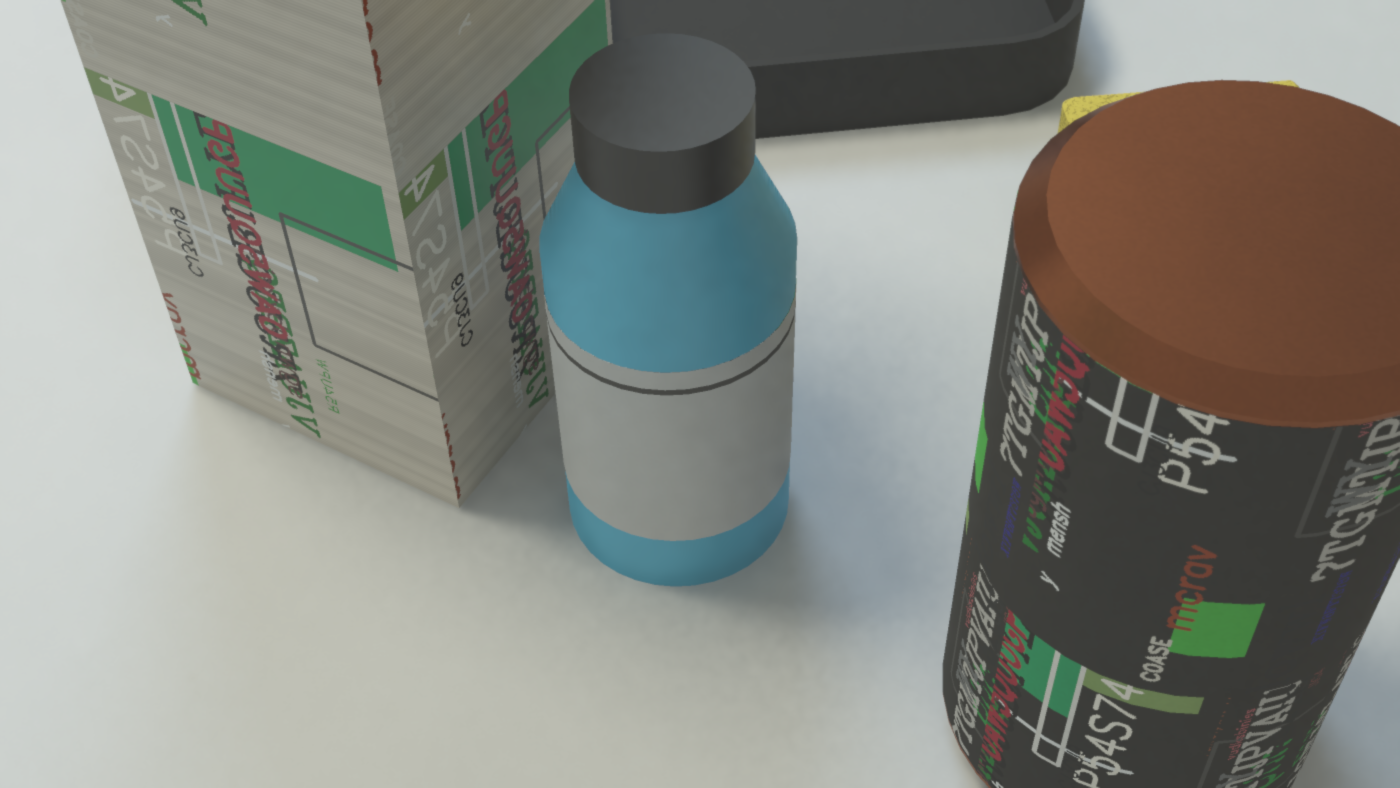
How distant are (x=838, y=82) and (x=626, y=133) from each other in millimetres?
160

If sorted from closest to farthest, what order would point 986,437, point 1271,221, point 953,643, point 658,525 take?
point 1271,221 < point 986,437 < point 953,643 < point 658,525

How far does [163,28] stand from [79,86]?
17.1 centimetres

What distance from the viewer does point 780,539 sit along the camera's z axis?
35.3 centimetres

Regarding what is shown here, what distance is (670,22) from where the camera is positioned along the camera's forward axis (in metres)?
0.46

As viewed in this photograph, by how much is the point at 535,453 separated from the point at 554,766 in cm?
7.4

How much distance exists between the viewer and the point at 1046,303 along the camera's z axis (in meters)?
0.23

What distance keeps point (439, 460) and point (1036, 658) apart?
5.16 inches

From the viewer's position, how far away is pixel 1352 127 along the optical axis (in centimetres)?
24.7

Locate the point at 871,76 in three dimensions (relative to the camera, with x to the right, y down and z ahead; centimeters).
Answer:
(4.1, -7.7, 42.5)

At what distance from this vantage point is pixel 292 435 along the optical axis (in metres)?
0.37

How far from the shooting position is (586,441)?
0.32 meters

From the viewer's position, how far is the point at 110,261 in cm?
41.0

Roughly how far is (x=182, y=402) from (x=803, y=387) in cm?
13.4

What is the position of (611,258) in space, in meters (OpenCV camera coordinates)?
(-0.014, -0.022, 0.289)

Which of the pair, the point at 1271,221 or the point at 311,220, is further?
the point at 311,220

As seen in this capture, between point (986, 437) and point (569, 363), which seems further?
point (569, 363)

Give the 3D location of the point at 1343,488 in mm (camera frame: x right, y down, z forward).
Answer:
(83, 12, 227)

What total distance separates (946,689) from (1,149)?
0.896 feet

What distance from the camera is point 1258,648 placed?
0.833 ft

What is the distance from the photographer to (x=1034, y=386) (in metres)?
0.24

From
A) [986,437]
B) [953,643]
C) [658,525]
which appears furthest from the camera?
[658,525]
